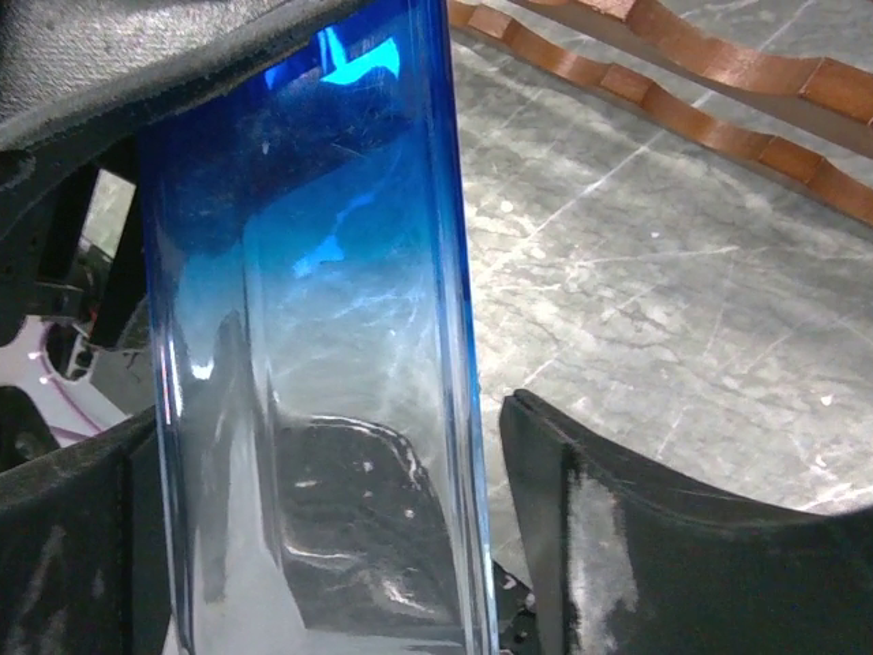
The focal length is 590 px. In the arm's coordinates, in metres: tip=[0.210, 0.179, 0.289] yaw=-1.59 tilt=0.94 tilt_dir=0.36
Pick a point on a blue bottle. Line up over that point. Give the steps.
Blue bottle: at (299, 191)
Spot straight below the gripper: (357, 399)
Error right in the picture ~ 0.009 m (as if seen from straight overhead; perspective puts the point's pixel left of the landing spot)
Error up in the picture ~ 0.044 m
Picture right, in the arm's axes = (cos(yaw), sin(yaw)) = (cos(-1.59), sin(-1.59)) = (-0.019, -1.000)
Picture up, in the arm's axes = (-sin(yaw), cos(yaw)) = (1.000, -0.019)
Move = error right * picture right + error up * picture up = 0.009 * (-0.019, -1.000) + 0.044 * (1.000, -0.019) = (0.044, -0.010) m
Target = tip + move = (0.210, 0.179) + (0.044, -0.010) = (0.254, 0.169) m
Length of the move = sqrt(0.044**2 + (-0.010)**2) = 0.045 m
Lined up before moving (within 0.02 m)? 0.045 >= 0.02, so no
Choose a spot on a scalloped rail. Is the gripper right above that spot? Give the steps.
Scalloped rail: at (780, 160)
Spot straight below the gripper: (357, 399)
Error right in the picture ~ 0.119 m
Error up in the picture ~ 0.101 m
Picture right, in the arm's axes = (cos(yaw), sin(yaw)) = (cos(-1.59), sin(-1.59)) = (-0.019, -1.000)
Picture up, in the arm's axes = (-sin(yaw), cos(yaw)) = (1.000, -0.019)
Move = error right * picture right + error up * picture up = 0.119 * (-0.019, -1.000) + 0.101 * (1.000, -0.019) = (0.099, -0.121) m
Target = tip + move = (0.210, 0.179) + (0.099, -0.121) = (0.309, 0.058) m
Length of the move = sqrt(0.099**2 + (-0.121)**2) = 0.156 m
Lined up (within 0.02 m)? 0.156 >= 0.02, so no
